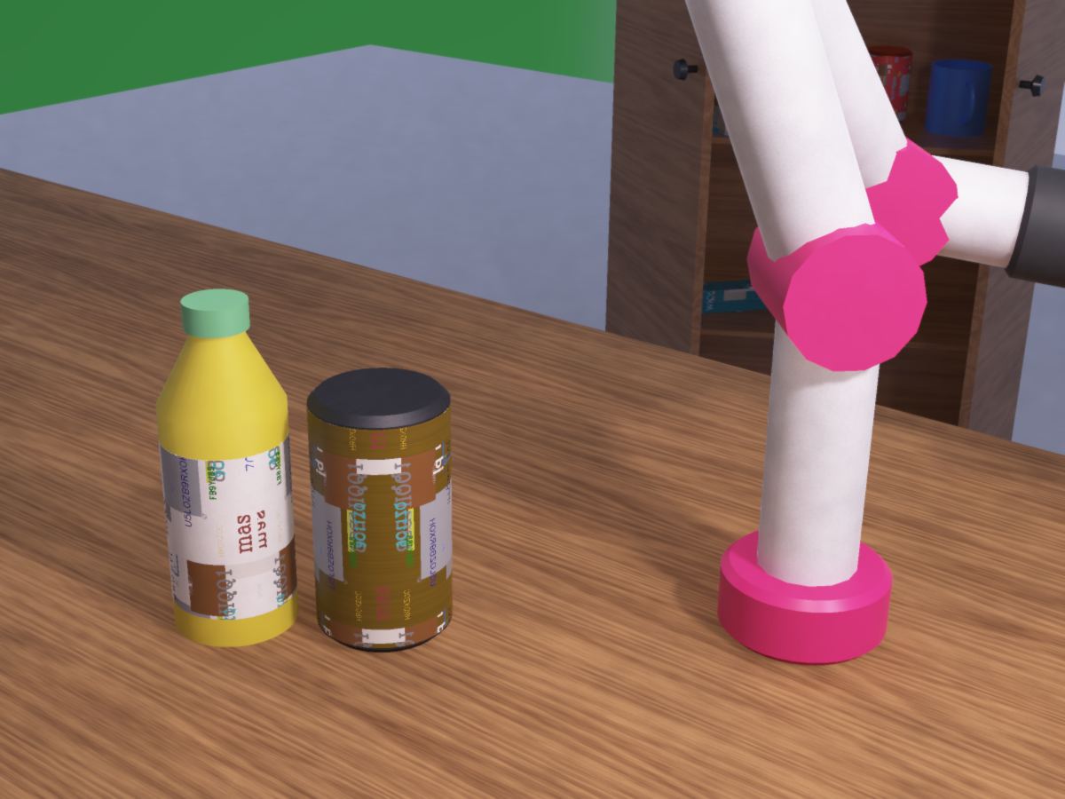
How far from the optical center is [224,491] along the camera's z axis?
69.2cm

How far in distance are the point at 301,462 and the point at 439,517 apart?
228 mm

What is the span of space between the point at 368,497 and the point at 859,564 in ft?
0.785

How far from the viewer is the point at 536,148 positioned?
4826 millimetres

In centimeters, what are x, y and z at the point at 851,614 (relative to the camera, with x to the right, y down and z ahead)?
(14.7, 9.9, 70.4)

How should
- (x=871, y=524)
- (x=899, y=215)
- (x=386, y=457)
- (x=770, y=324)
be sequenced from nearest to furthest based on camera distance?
(x=386, y=457) → (x=899, y=215) → (x=871, y=524) → (x=770, y=324)

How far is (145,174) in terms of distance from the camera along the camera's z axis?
4469mm

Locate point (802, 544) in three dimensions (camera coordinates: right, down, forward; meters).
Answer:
(0.125, 0.067, 0.707)

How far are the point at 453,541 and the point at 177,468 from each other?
18.2 cm

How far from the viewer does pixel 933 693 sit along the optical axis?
69.5 centimetres

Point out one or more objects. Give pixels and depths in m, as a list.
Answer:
- can (381, 508): 0.687 m

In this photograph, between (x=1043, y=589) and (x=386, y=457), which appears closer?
(x=386, y=457)

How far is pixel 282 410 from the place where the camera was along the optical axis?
70.1 cm

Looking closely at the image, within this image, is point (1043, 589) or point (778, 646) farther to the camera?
point (1043, 589)

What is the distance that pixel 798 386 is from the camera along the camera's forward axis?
681 mm

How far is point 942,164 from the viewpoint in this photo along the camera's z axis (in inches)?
29.05

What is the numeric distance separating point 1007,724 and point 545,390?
0.430 metres

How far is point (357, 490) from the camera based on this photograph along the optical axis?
684 millimetres
